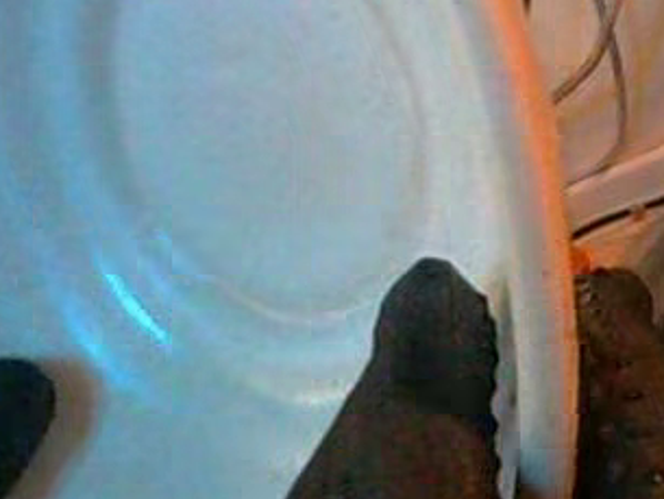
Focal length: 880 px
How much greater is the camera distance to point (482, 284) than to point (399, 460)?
4.1 cm
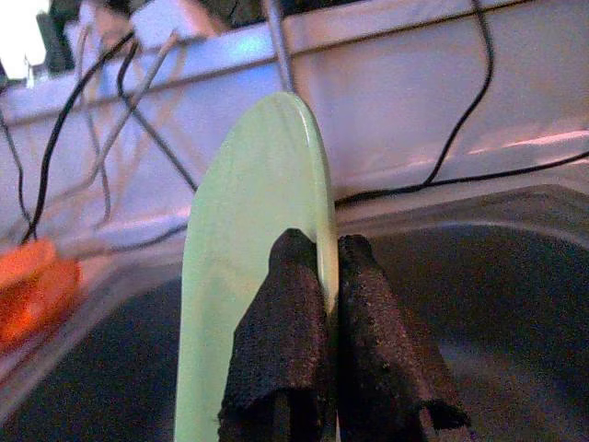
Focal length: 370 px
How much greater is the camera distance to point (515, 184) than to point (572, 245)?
12.4 cm
